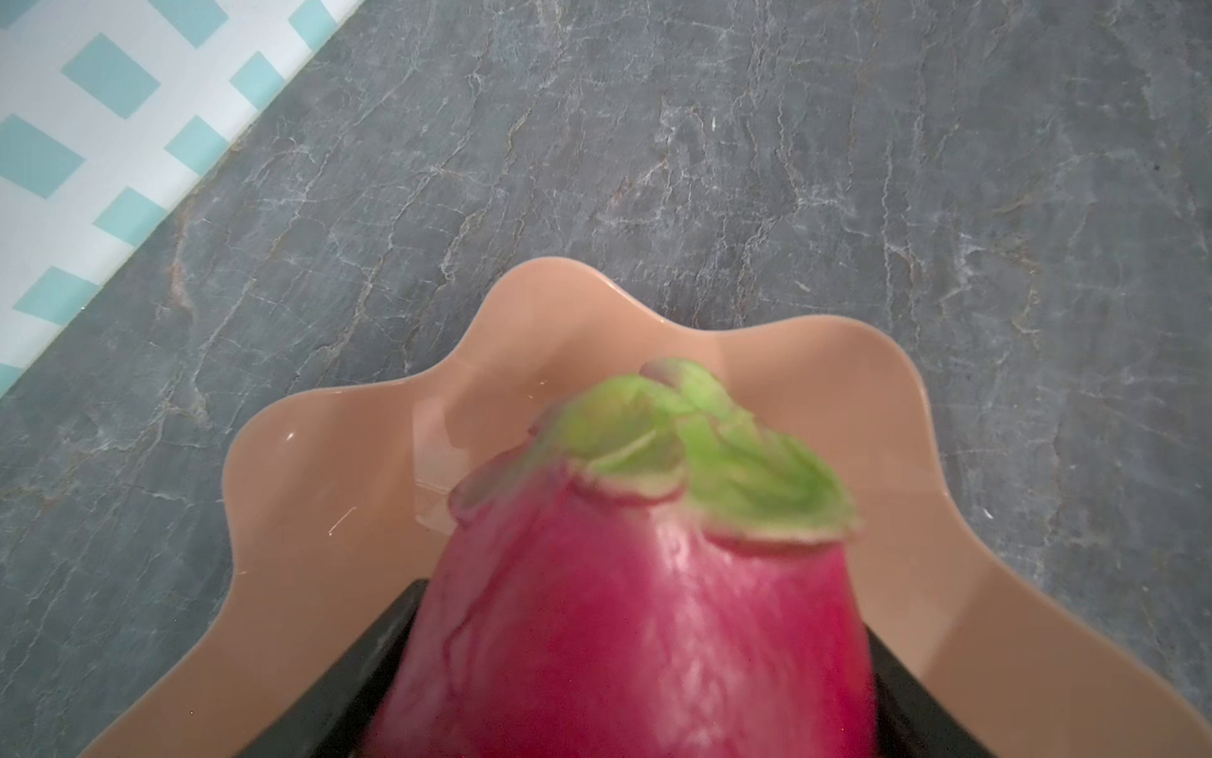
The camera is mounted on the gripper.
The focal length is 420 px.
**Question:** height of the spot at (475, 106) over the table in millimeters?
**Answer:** 0 millimeters

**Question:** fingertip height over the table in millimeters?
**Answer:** 74 millimeters

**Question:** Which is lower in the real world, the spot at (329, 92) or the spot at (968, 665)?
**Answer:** The spot at (329, 92)

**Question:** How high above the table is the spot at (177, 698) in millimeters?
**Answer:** 57 millimeters

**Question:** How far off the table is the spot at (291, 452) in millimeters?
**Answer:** 62 millimeters

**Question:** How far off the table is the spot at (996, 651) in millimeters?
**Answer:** 49 millimeters

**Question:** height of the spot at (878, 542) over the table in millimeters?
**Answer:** 36 millimeters

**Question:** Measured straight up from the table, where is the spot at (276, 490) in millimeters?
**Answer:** 59 millimeters

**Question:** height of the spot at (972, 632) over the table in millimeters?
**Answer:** 46 millimeters

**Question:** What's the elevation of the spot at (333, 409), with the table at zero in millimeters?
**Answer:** 62 millimeters

